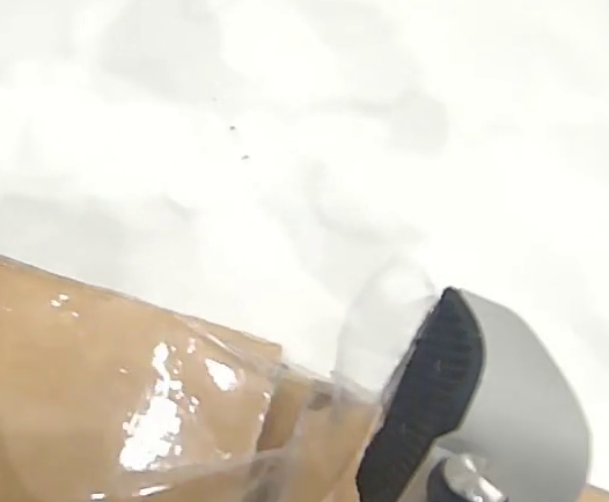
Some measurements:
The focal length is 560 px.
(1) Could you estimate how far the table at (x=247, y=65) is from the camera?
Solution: The table at (x=247, y=65) sits about 15.8 inches away.
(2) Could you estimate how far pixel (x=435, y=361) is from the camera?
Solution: Pixel (x=435, y=361) sits about 4.1 inches away.
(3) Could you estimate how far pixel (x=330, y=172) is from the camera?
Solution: Pixel (x=330, y=172) sits about 15.2 inches away.
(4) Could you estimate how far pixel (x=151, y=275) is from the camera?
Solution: Pixel (x=151, y=275) sits about 12.9 inches away.
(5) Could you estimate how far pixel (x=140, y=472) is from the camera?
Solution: Pixel (x=140, y=472) sits about 5.3 inches away.
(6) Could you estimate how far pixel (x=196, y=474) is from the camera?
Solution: Pixel (x=196, y=474) sits about 5.4 inches away.
